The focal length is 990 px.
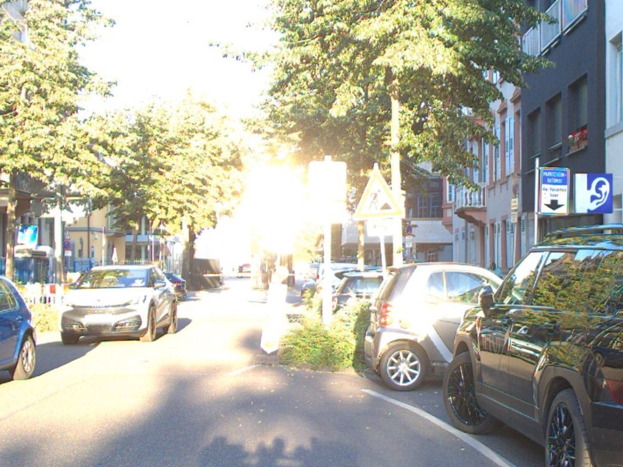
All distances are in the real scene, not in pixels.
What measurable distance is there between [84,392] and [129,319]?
8.50 m

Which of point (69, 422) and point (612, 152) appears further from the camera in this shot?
point (612, 152)

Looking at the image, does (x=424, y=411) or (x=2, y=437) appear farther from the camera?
(x=424, y=411)

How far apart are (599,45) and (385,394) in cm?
1363

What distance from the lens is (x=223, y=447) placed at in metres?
8.30

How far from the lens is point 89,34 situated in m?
24.8

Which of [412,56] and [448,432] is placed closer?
[448,432]

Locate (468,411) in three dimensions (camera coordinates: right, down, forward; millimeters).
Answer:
(1435, 1558, 8966)

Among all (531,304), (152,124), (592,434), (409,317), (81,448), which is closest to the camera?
(592,434)

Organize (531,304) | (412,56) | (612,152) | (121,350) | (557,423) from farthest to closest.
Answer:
1. (612,152)
2. (121,350)
3. (412,56)
4. (531,304)
5. (557,423)

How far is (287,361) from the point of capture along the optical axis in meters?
16.1

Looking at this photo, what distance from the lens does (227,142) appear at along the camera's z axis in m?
68.3

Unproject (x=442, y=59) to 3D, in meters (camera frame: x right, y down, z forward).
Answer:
(2.11, -2.67, 15.90)

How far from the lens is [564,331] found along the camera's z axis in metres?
6.56

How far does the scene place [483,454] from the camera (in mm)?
7911

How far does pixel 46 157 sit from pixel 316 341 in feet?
39.2

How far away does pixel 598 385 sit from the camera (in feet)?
19.2

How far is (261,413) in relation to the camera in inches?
399

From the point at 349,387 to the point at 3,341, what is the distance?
14.2ft

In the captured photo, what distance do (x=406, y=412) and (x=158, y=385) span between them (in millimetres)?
4101

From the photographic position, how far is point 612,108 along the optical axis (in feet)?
73.0

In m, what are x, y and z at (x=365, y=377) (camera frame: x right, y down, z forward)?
(0.76, 1.94, 13.97)

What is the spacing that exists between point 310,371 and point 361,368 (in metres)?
0.78
